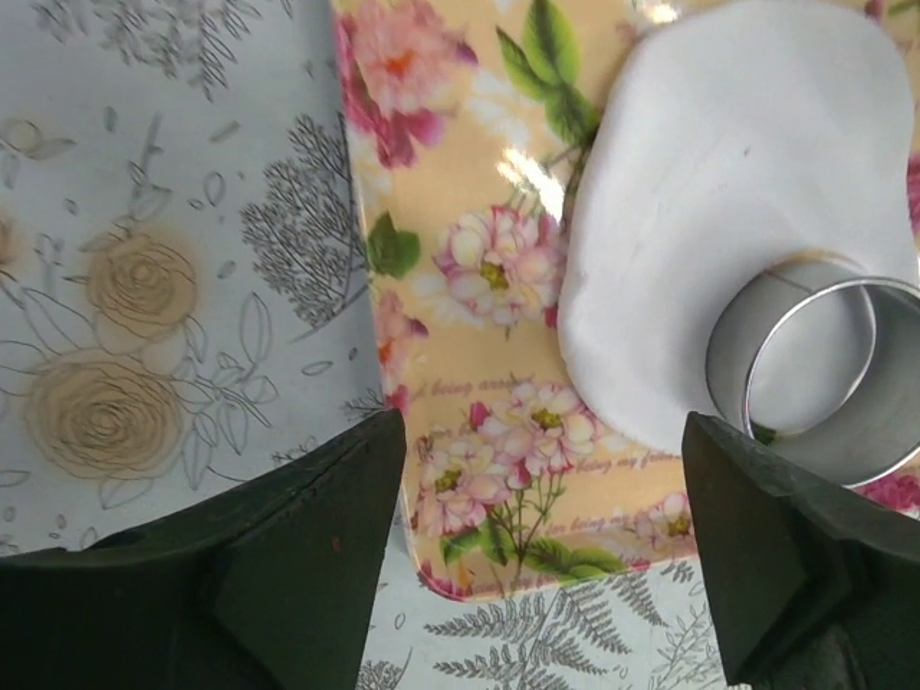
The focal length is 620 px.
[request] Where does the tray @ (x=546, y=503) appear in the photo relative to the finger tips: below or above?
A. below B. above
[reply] A
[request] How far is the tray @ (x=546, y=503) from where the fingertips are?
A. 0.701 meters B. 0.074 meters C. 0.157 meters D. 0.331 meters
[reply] B
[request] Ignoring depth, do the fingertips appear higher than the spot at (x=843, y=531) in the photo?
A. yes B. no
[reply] A
